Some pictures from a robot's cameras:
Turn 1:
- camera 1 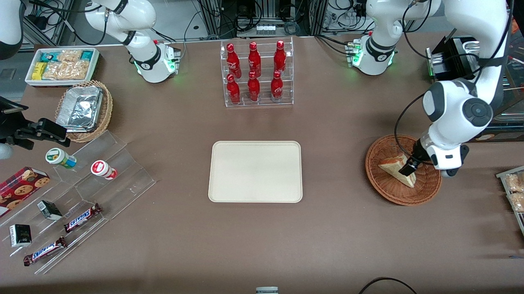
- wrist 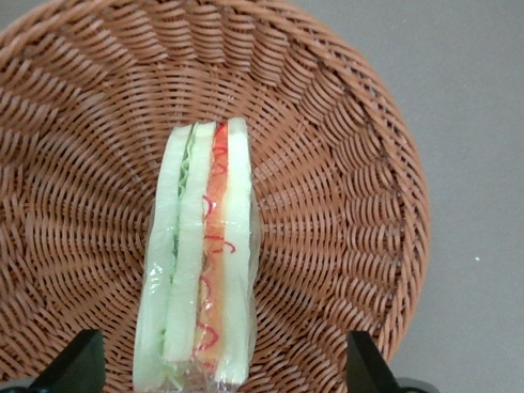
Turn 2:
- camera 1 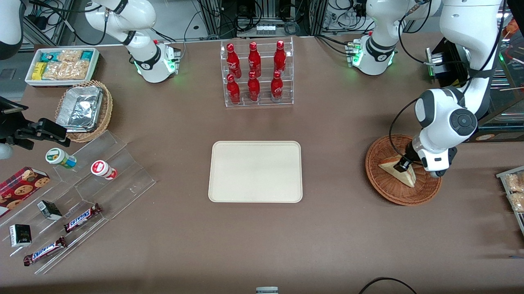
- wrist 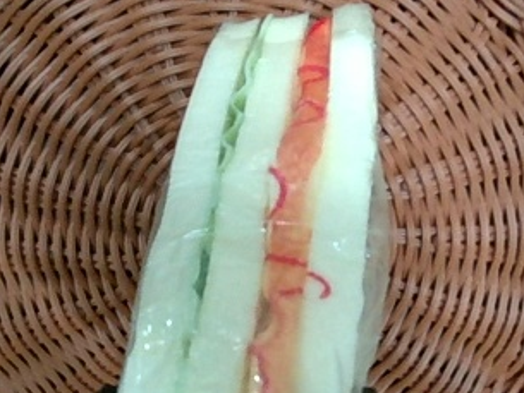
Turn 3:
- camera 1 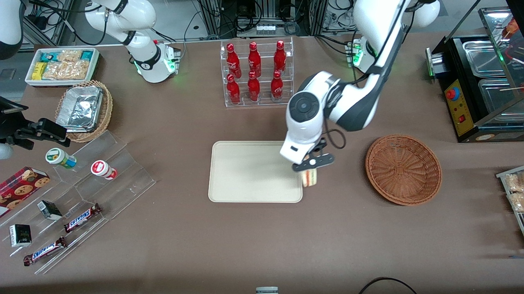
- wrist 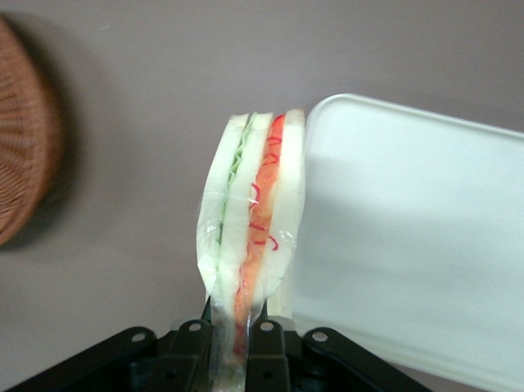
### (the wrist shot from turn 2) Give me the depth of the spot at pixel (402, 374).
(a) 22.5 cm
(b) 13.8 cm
a

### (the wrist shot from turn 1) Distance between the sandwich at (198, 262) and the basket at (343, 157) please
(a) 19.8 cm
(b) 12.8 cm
b

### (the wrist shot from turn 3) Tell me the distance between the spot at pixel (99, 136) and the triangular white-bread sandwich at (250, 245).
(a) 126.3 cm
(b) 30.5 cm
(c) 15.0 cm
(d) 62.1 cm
b

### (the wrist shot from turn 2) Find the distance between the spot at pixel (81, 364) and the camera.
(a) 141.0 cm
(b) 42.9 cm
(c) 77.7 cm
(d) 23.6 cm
d

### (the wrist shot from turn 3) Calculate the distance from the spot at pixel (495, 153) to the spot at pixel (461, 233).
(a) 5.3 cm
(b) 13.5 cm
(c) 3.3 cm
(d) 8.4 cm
d

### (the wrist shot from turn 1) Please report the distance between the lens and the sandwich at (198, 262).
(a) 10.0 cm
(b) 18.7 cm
b

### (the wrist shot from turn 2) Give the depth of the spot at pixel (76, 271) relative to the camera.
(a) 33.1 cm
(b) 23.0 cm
b

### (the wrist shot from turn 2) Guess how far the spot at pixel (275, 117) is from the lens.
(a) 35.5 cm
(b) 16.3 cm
b

